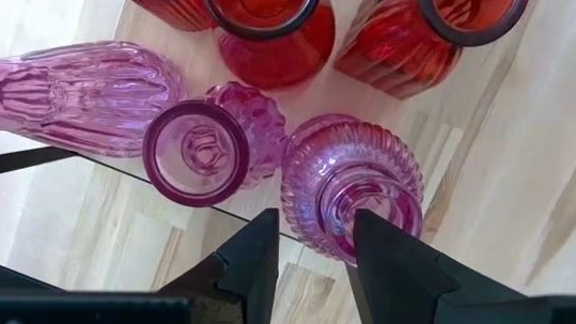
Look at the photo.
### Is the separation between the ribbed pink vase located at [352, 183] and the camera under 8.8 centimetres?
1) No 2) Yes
1)

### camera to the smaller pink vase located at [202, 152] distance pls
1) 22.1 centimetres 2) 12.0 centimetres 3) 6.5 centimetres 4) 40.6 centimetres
2)

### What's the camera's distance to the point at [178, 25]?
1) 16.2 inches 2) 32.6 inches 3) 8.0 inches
3)

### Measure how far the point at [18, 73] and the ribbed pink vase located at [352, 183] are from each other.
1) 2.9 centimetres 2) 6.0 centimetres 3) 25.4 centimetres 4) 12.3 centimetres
4)

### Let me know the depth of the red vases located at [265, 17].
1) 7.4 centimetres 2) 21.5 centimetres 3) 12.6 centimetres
3)

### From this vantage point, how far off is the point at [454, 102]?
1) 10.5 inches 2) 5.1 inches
1)

